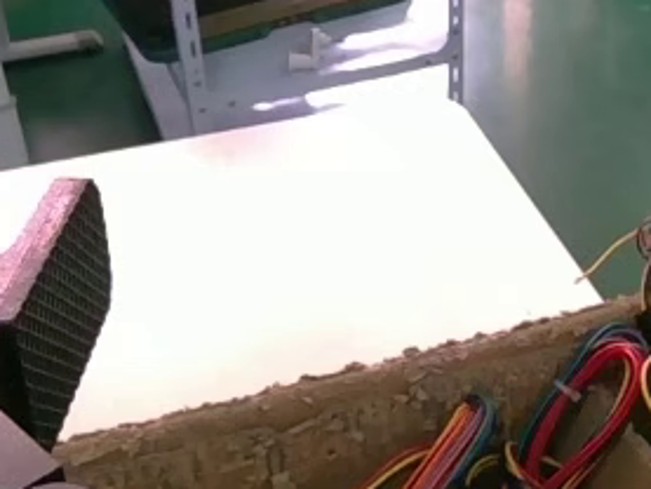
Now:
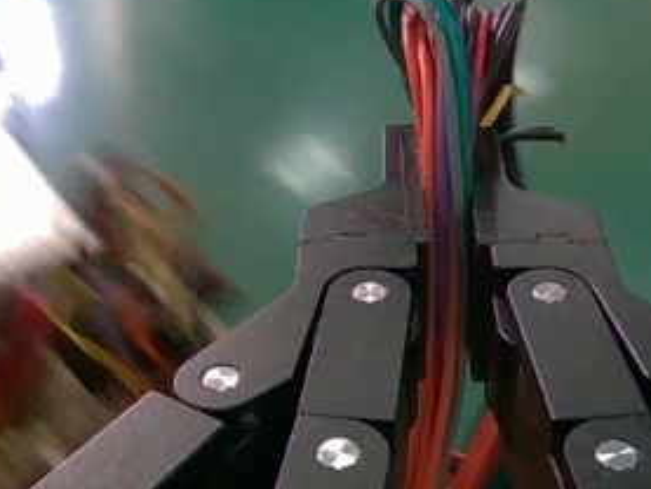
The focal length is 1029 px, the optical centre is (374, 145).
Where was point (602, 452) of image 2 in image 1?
on the gripper
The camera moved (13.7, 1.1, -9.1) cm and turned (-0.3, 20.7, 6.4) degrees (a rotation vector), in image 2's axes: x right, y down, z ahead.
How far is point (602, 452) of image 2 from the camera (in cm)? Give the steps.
Match in image 1: it moves with the camera, so can't triangulate
Estimated depth ≈ 9.0 cm
